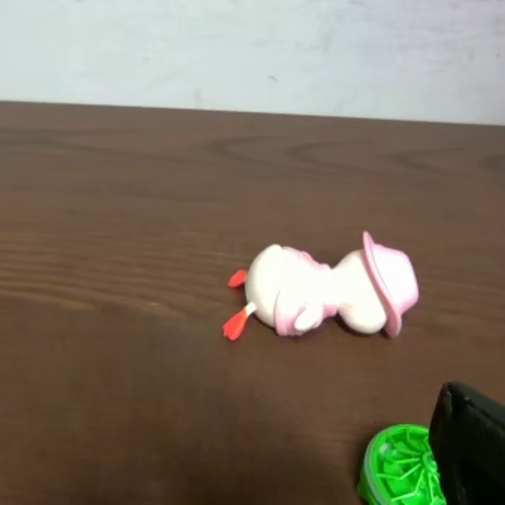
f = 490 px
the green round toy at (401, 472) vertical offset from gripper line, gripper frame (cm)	12.1 down
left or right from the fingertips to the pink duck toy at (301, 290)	right
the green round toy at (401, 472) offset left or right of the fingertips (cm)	9.5 right
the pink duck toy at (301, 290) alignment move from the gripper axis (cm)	6.6 right / 8.9 down
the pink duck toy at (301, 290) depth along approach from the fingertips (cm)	18.3
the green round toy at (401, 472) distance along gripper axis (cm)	7.9
